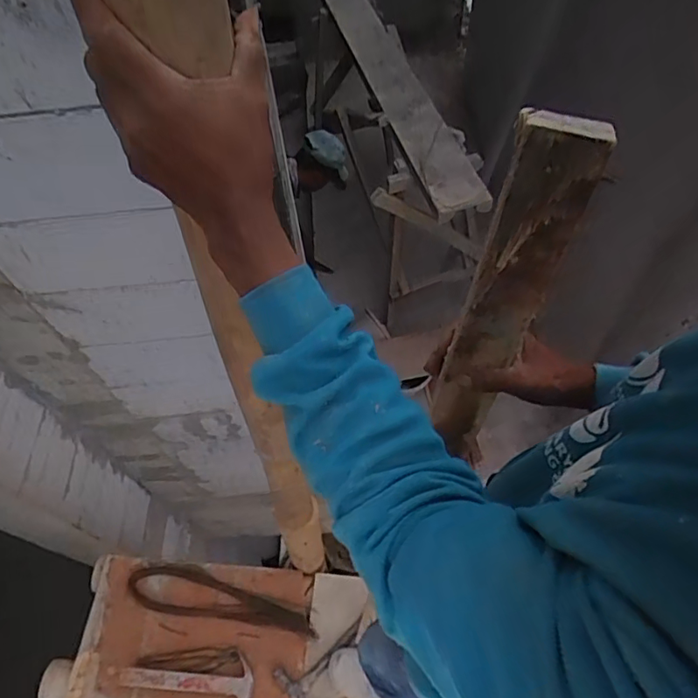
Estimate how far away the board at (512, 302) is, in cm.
45.9
